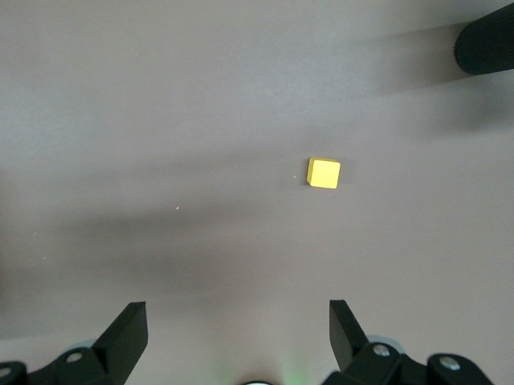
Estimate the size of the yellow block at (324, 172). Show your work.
Physical size ≈ 5.6 cm
Opposite edges: (308, 171), (338, 174)
Apparent size = √((338 - 308)² + (174 - 171)²) = 30 px
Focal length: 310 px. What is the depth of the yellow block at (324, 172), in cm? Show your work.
Depth = focal length × physical size / apparent size = 310 × 5.6 / 30 = 57.9 cm
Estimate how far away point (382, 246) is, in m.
0.66
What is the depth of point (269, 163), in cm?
62.1
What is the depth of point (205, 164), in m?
0.62
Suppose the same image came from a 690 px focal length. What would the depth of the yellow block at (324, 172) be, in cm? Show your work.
Depth = focal length × physical size / apparent size = 690 × 5.6 / 30 = 128.8 cm
